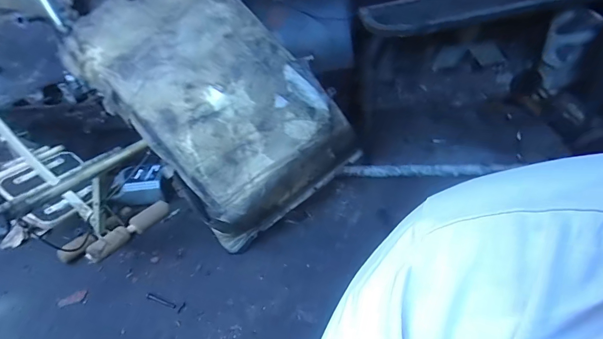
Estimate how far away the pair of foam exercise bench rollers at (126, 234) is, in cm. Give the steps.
Endpoints: (87, 258), (168, 203)
True size ≈ 31.7 cm
Size in the image = √((168 − 87)² + (258 − 203)²) = 98 px
Focal length ≈ 360 px
Distance from the camera = focal length × true size / size in the image = 360 × 31.7 / 98 = 116.4 cm
